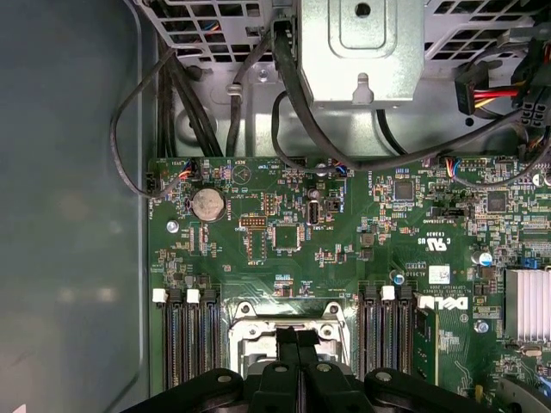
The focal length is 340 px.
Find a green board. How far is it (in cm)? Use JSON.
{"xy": [414, 224], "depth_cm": 21.3}
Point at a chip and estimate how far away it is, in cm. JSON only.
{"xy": [405, 191], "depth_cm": 21.3}
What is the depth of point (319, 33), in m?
0.133
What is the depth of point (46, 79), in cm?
13.0
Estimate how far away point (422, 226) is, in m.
0.213
